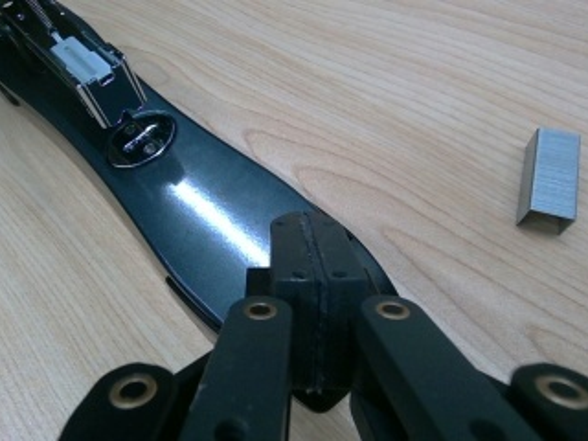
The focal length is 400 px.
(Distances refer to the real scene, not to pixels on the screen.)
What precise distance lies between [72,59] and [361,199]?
0.107 metres

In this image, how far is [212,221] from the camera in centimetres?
12.6

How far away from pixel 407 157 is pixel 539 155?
41mm

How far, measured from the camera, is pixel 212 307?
0.099 meters

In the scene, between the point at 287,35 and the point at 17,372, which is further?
the point at 287,35

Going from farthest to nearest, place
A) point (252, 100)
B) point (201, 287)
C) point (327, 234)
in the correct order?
point (252, 100) > point (201, 287) > point (327, 234)

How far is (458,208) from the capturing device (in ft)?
0.452

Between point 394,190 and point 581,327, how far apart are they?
66mm

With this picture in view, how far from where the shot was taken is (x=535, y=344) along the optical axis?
11.4cm

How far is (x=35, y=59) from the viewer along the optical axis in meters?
0.154

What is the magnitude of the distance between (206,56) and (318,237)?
0.141 meters

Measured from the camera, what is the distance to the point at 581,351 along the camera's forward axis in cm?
11.2

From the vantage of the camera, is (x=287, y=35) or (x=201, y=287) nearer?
(x=201, y=287)

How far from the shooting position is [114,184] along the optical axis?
0.444ft

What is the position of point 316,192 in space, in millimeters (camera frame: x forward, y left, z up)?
(146, -8, 10)

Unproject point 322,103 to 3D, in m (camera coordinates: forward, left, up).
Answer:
(0.167, -0.012, 0.049)

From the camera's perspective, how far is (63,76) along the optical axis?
12.3 cm
